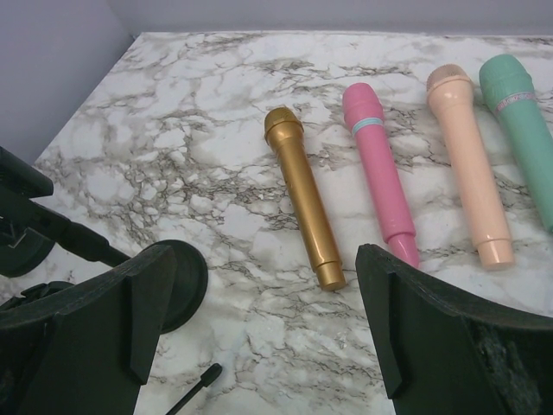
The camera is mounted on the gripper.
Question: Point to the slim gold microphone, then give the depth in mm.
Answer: (304, 197), 361 mm

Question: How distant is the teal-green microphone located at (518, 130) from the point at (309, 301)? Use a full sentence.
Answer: The actual distance between the point at (309, 301) and the teal-green microphone located at (518, 130) is close to 267 mm.

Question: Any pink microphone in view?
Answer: yes

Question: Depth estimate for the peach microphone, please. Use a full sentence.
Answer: The peach microphone lies at roughly 325 mm from the camera.

